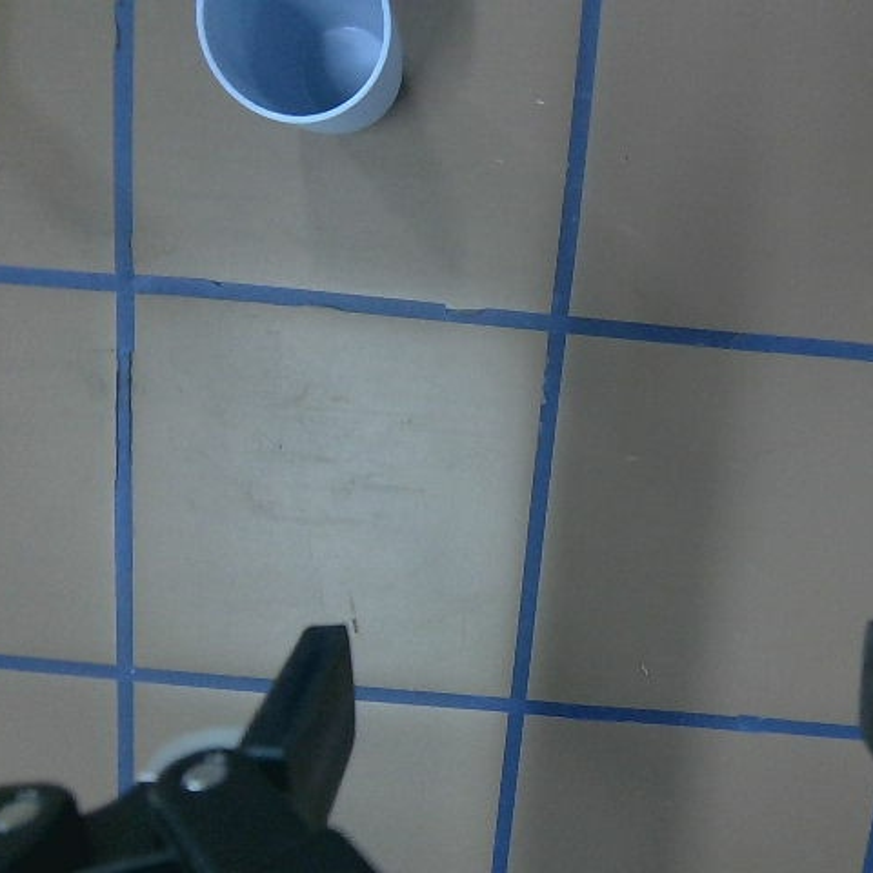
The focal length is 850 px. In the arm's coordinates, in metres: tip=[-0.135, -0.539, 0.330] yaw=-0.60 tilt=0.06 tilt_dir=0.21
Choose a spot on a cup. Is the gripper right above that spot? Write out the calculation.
Cup: pixel (313, 64)
Spot straight below the gripper: (555, 407)
Gap right in the picture: about -0.123 m
Gap up in the picture: about 0.183 m
Picture right, in the arm's axes = (cos(yaw), sin(yaw)) = (cos(-0.60), sin(-0.60)) = (0.825, -0.565)
Picture up, in the arm's axes = (-sin(yaw), cos(yaw)) = (0.565, 0.825)
Move = gap right * picture right + gap up * picture up = -0.123 * (0.825, -0.565) + 0.183 * (0.565, 0.825) = (0.002, 0.220) m
Target = tip + move = (-0.135, -0.539) + (0.002, 0.220) = (-0.133, -0.319) m
Length of the move = sqrt(0.002^2 + 0.220^2) = 0.220 m
Lined up (within 0.02 m)? 0.220 >= 0.02, so no
